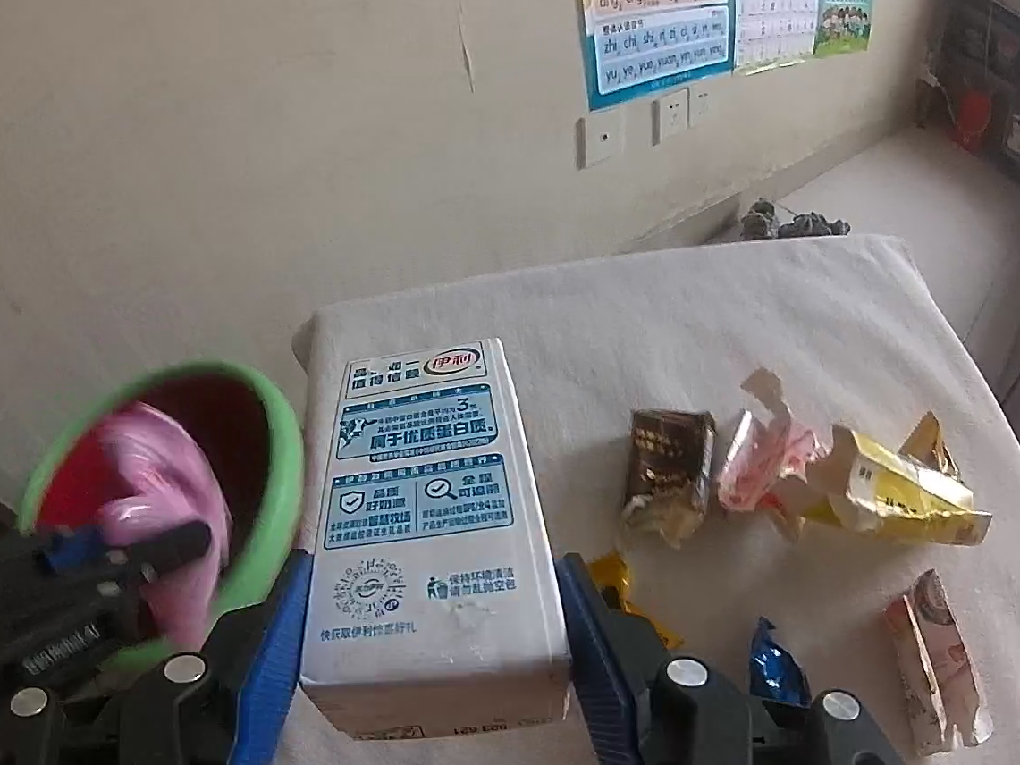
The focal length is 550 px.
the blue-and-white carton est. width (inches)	1.9
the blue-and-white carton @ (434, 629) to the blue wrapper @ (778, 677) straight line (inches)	7.4
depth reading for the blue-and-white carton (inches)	3.8
